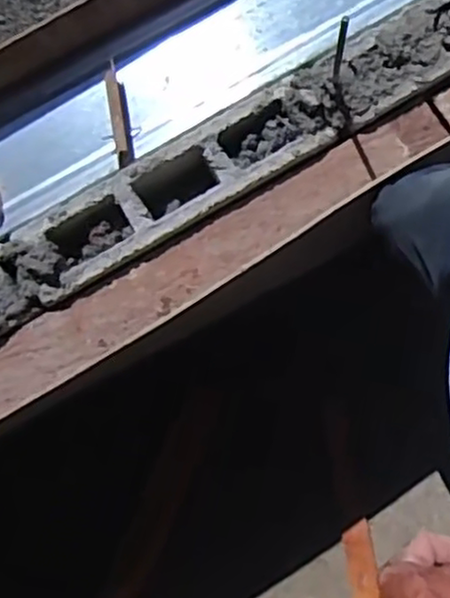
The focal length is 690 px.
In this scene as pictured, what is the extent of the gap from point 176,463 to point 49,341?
1.788 ft

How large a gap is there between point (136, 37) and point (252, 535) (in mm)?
855

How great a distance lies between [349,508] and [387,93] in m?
0.791

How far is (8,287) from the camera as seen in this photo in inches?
31.63

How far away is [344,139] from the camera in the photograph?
0.805 metres

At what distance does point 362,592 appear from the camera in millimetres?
1128

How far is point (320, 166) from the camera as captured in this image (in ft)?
2.645

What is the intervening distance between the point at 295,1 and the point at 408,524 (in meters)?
0.814

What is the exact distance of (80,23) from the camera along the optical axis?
0.787 m

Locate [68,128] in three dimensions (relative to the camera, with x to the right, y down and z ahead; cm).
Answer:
(-18.4, -20.7, 82.9)

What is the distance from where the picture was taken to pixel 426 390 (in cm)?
134.0

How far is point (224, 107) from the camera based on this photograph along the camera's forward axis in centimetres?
82.8

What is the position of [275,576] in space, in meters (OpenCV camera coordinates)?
(0.089, 0.454, 1.212)

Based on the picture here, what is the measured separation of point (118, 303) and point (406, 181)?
1.150ft

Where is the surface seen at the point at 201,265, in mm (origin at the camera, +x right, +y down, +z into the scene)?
(-26, -42, 810)

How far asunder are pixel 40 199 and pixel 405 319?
801mm

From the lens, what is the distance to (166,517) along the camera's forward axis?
4.083ft

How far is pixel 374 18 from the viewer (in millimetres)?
808
